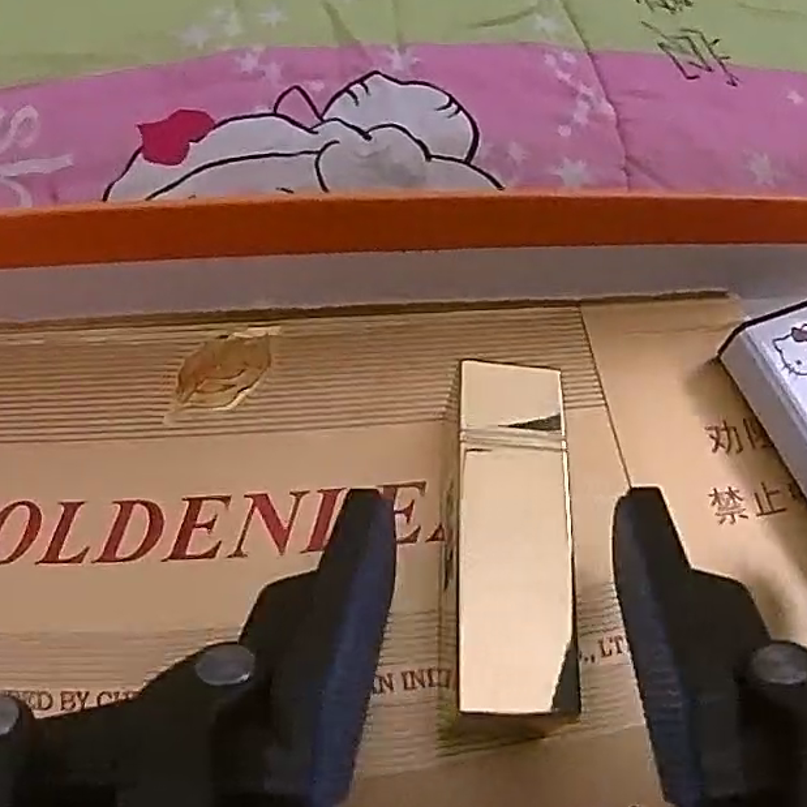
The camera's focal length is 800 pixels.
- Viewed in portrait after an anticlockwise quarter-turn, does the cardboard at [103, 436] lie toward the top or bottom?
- Bottom
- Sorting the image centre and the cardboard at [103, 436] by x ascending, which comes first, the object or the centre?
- The object
